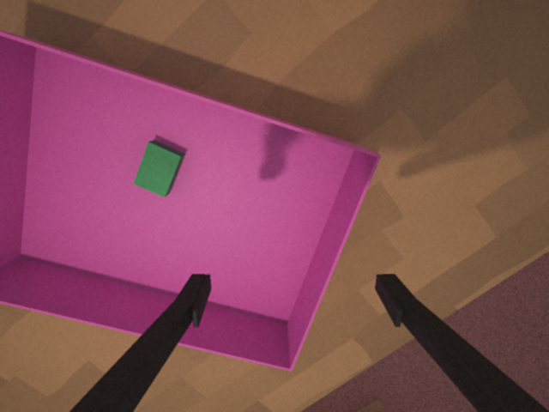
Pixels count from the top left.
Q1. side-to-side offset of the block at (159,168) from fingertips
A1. For the fingers to line up with the block at (159,168), the hand should shift 10.5 cm to the left.

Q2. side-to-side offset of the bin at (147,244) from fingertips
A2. For the fingers to line up with the bin at (147,244), the hand should shift 13.0 cm to the left.

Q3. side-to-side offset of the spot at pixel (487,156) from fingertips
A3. For the fingers to line up with the spot at pixel (487,156), the hand should shift 18.0 cm to the right.

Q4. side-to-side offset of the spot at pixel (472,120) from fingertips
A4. For the fingers to line up with the spot at pixel (472,120), the hand should shift 16.0 cm to the right.

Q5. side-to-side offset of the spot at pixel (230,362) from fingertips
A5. For the fingers to line up with the spot at pixel (230,362), the hand should shift 5.8 cm to the left.

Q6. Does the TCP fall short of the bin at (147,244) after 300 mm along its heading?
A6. No.

